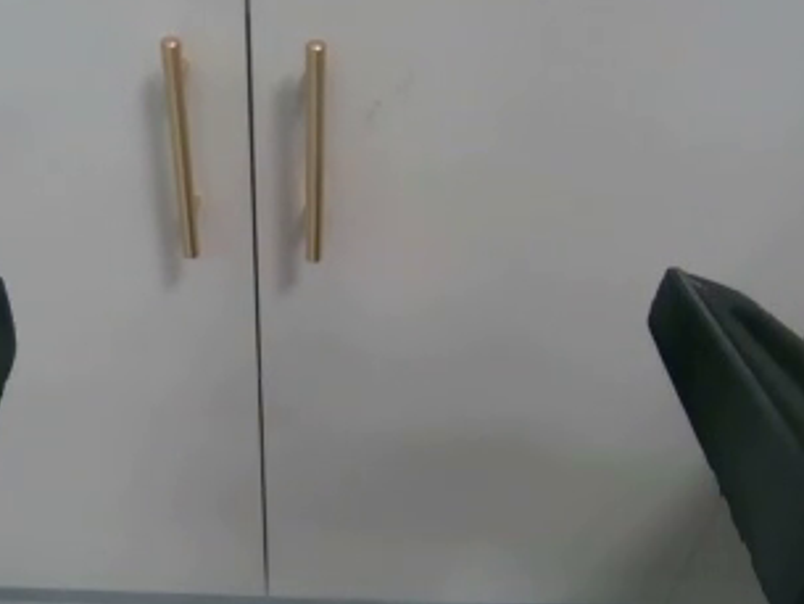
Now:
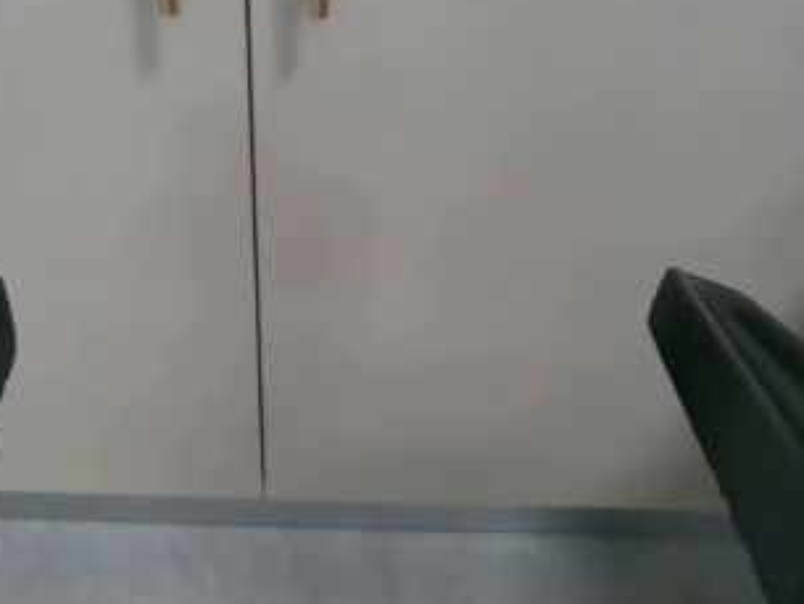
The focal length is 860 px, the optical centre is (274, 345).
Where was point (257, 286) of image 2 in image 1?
[261, 437]
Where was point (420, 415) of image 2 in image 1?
[403, 532]
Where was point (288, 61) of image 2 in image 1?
[288, 279]
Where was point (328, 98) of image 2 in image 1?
[321, 305]
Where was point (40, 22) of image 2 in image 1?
[82, 251]
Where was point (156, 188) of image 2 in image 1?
[177, 367]
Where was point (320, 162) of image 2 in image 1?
[315, 349]
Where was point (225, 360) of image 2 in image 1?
[234, 491]
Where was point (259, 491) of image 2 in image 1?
[262, 588]
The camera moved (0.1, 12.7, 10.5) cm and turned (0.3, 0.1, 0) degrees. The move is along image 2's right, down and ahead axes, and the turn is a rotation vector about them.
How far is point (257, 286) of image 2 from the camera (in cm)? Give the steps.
Same point in image 1: (261, 437)
Lens distortion: small
Without the rotation = (261, 437) rotated by (-0.3, -0.1, 0) degrees = (259, 442)
Parallax in y = 442 - 286 = 156 px
Pixels from centre = 442 - 345 = 97 px
Depth = (focal length · move down - pixels from centre · move ahead) / parallax = (860 · 12.7 - 97 · 10.5) / 156 = (10922 - 1018.5) / 156 = 9903.5 / 156 = 63.5 cm
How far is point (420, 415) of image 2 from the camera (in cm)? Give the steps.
Same point in image 1: (403, 532)
Lens distortion: small
Without the rotation = (403, 532) rotated by (-0.3, -0.1, 0) degrees = (402, 537)
Parallax in y = 537 - 415 = 122 px
Pixels from centre = 537 - 345 = 192 px
Depth = (focal length · move down - pixels from centre · move ahead) / parallax = (860 · 12.7 - 192 · 10.5) / 122 = (10922 - 2016) / 122 = 8906 / 122 = 73.0 cm
